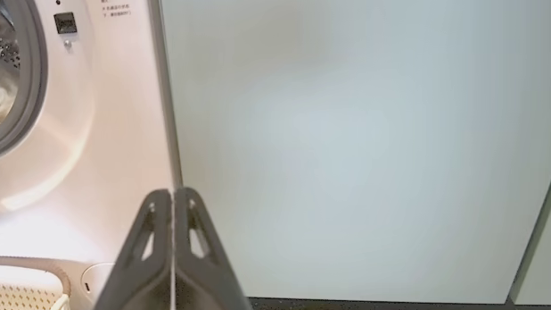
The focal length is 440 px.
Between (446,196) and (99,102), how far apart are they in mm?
413

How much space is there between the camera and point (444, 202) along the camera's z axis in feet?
1.84

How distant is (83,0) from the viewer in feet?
1.34

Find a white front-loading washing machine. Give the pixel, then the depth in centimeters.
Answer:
(107, 119), 47.1 centimeters

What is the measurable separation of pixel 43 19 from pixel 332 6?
297 millimetres

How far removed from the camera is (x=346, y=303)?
65.9 cm

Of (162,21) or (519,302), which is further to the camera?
(519,302)

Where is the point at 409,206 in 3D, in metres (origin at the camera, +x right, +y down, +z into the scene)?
(0.152, 0.061, 0.563)

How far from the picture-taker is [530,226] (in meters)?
0.59

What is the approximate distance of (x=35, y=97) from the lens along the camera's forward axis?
470 millimetres

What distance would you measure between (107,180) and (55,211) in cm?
9.9

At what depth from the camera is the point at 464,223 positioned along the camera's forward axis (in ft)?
1.91

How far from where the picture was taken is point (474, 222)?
58.0cm

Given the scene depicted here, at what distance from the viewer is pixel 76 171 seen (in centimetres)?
50.8

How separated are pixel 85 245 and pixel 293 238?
287mm

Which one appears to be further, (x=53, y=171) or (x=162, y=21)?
(x=53, y=171)

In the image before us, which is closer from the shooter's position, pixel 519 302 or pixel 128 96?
pixel 128 96

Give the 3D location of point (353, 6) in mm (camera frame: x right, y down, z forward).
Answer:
(70, -139, 431)
